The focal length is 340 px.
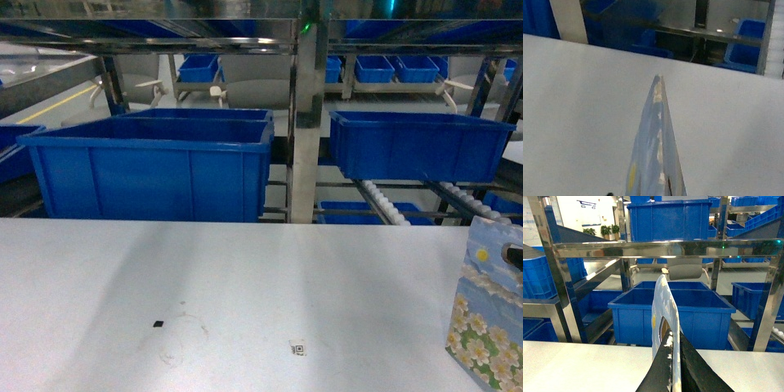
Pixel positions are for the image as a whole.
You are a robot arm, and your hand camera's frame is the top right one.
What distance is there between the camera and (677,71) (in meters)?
0.362

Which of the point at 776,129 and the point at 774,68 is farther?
the point at 774,68

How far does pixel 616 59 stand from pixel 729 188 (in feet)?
0.615

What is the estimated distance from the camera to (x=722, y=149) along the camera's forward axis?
292mm

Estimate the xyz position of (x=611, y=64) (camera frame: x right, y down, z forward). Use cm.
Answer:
(-4.6, -3.6, 37.2)

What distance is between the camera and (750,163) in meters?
0.283

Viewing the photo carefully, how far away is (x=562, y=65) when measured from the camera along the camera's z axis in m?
0.373

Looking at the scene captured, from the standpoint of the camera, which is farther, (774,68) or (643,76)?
(774,68)

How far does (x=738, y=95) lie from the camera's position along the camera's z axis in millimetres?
337

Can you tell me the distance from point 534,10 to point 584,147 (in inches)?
10.01

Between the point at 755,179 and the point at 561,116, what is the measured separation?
182 millimetres

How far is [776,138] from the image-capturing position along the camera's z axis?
0.299 m

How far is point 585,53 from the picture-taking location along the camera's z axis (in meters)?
0.385

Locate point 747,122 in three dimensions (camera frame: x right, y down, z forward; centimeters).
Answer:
(8.4, 2.2, 31.3)

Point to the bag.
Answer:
(654, 135)

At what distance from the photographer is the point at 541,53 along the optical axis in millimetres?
387

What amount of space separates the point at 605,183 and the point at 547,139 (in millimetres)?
74

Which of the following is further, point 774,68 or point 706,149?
point 774,68
